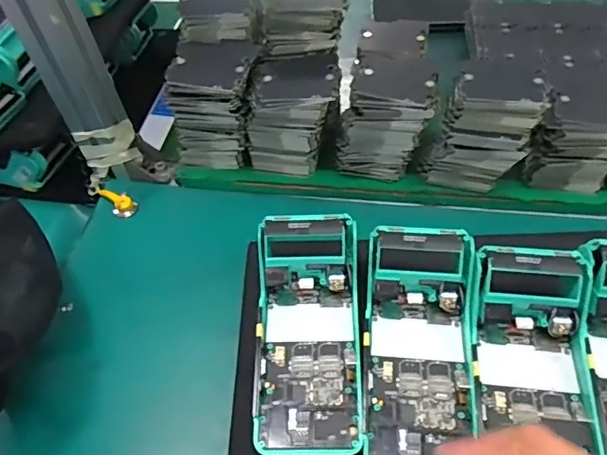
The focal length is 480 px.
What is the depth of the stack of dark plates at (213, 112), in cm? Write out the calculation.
Opposite edges: (224, 40), (224, 169)
Actual size ≈ 12.4 cm
Size in pixels = 169 - 40 = 129 px
Distance = focal length · actual size / size in pixels = 480 · 12.4 / 129 = 46.1 cm
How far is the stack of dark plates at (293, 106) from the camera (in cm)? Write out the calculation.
Opposite edges: (293, 57), (293, 175)
Actual size ≈ 11.1 cm
Size in pixels = 175 - 57 = 118 px
Distance = focal length · actual size / size in pixels = 480 · 11.1 / 118 = 45.2 cm
